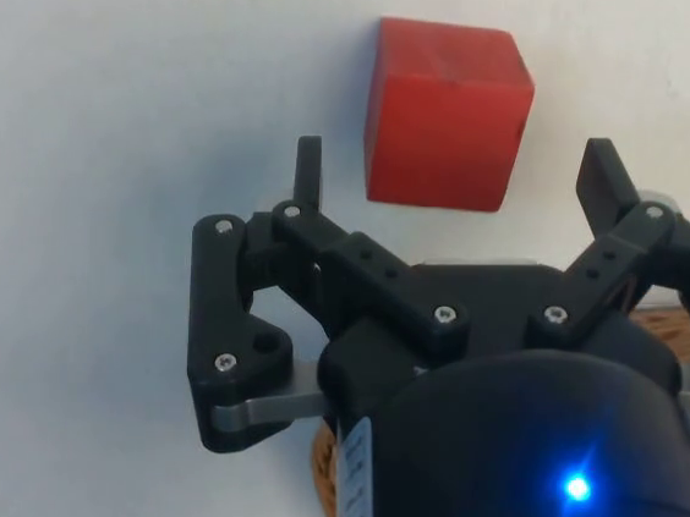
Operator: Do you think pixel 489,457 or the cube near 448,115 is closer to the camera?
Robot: pixel 489,457
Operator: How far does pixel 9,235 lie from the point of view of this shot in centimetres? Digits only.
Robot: 33.0
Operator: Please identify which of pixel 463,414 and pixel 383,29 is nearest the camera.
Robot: pixel 463,414
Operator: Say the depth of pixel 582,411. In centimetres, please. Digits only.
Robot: 10.9
